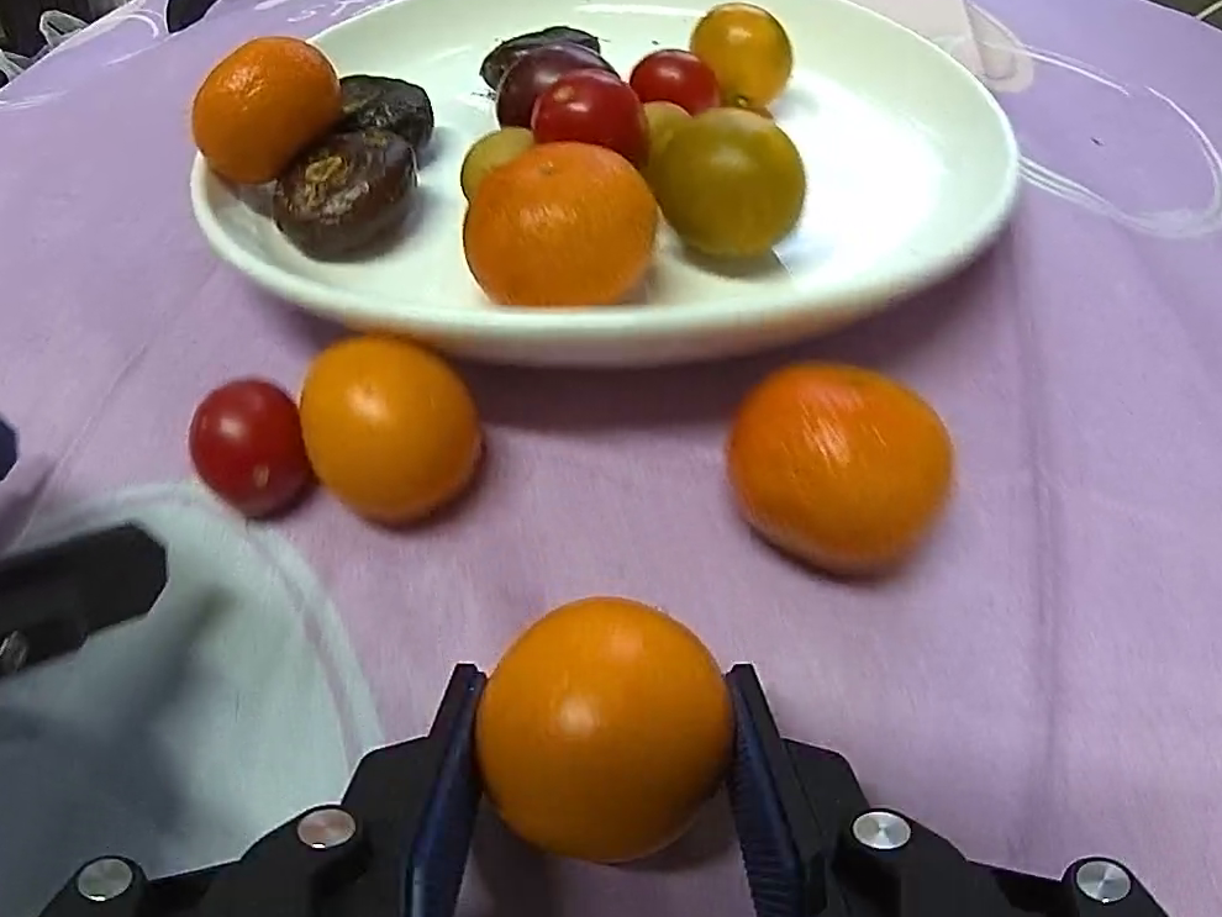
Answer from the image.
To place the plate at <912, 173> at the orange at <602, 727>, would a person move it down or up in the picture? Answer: Down
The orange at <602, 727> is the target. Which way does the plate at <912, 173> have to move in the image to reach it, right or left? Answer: Left
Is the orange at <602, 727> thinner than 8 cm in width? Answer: Yep
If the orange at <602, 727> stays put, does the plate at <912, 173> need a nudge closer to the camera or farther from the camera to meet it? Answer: Closer
